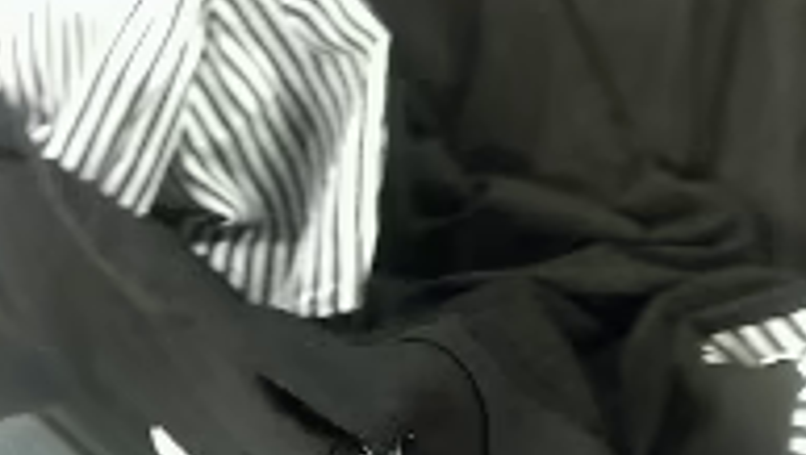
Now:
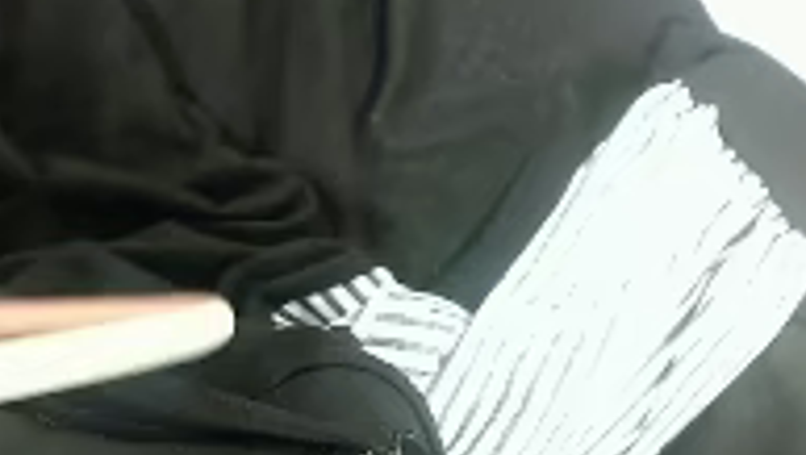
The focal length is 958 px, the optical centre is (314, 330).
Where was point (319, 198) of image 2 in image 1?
[757, 225]
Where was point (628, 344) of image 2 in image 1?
out of view
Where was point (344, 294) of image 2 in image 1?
[783, 329]
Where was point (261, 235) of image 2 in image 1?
[691, 260]
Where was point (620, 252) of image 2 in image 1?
out of view
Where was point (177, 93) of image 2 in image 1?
[614, 118]
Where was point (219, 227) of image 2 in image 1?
[648, 250]
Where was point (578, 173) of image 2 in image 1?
out of view
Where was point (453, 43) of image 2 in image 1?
out of view
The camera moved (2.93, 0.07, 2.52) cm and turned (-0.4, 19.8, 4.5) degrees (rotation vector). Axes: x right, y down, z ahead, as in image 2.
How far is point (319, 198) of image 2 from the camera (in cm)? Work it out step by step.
In image 1: (757, 225)
Lens distortion: small
With the camera's turn undone = (757, 225) rotated by (0.4, -19.8, -4.5) degrees = (390, 209)
Disparity in x = 390 - 319 = 71 px
Pixels from centre = 390 - 314 = 76 px
Depth = (focal length * move right - pixels from centre * move ahead) / disparity = (958 * 2.93 - 76 * 2.52) / 71 = (2806.94 - 191.52) / 71 = 2615.42 / 71 = 36.8 cm
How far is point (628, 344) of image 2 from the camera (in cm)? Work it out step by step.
In image 1: out of view, so can't triangulate
Estimated depth ~ 38.2 cm
